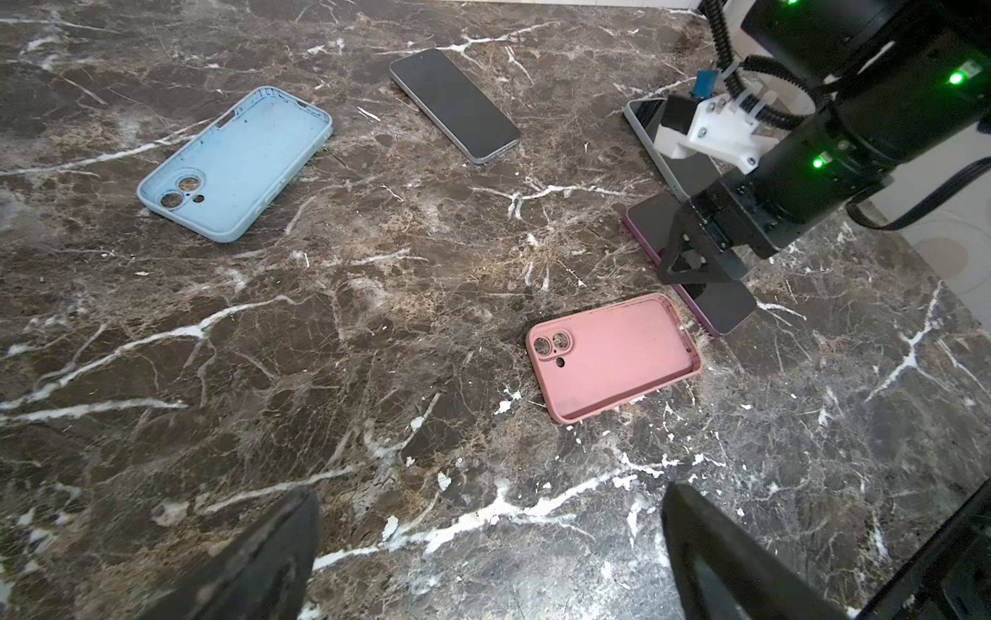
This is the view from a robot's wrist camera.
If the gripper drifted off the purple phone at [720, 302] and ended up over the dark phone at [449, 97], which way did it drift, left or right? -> Left.
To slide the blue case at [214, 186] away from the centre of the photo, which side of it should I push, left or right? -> Right.
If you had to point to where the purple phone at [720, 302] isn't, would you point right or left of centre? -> Left.
